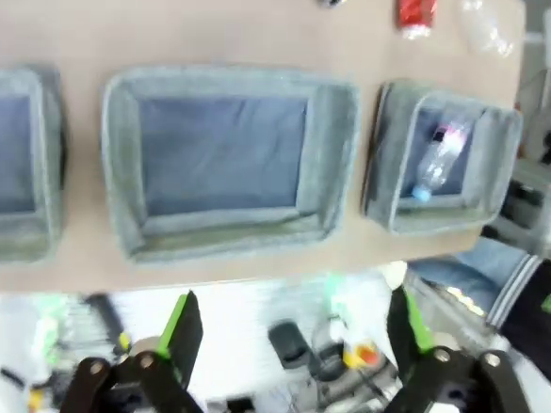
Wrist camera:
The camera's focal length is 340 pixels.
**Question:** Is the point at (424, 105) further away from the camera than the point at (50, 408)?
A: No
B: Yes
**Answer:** A

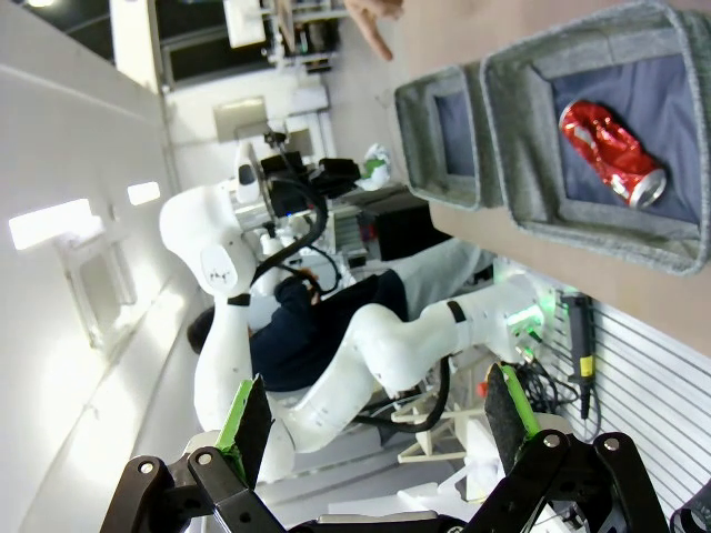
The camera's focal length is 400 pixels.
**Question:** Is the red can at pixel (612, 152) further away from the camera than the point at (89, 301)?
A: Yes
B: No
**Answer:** B

